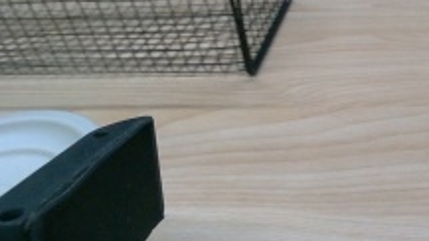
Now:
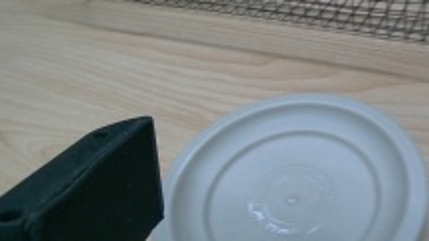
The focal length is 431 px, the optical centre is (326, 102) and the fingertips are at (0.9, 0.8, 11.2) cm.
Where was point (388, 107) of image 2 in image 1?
[185, 137]
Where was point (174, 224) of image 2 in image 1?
out of view
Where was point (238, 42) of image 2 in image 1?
[31, 101]
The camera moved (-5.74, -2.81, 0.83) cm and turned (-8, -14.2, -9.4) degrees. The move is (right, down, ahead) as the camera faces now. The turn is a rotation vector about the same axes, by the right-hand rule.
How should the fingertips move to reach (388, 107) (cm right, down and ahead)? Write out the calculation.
Same point in image 1: (185, 137)
Lens distortion: small
With the camera's turn undone = (185, 137) rotated by (8, 14.2, 9.4) degrees = (297, 63)
Parallax in x = 297 − 388 = -91 px
Pixels from centre = 297 − 326 = -29 px
Depth = (focal length × move right − pixels from centre × move ahead) ÷ parallax = (431 × (-5.74) − (-29) × 0.83) ÷ (-91) = (-2473.94 − (-24.07)) ÷ (-91) = -2449.87 ÷ (-91) = 26.9 cm
Right of the camera = (x − centre x) × depth ÷ focal length = (388 − 326) × 26.9 ÷ 431 = 3.9 cm
Down from the camera = (y − centre y) × depth ÷ focal length = (107 − 102) × 26.9 ÷ 431 = 0.3 cm
From the fingertips = (right, down, depth) − fingertips = (3.9, 0.3, 26.9) − (0.9, 0.8, 11.2) = (3.0, -0.5, 15.7) cm
Between the fingers? no
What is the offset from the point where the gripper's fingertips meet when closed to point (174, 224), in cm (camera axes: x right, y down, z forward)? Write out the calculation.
Same point in image 1: out of view, so can't triangulate
Depth by eye ≈ 12.4 cm
Right of the camera = (x − centre x) × depth ÷ focal length = (174 − 326) × 12.4 ÷ 431 = -4.4 cm
Down from the camera = (y − centre y) × depth ÷ focal length = (224 − 102) × 12.4 ÷ 431 = 3.5 cm
From the fingertips = (right, down, depth) − fingertips = (-4.4, 3.5, 12.4) − (0.9, 0.8, 11.2) = (-5.3, 2.7, 1.2) cm
Between the fingers? no
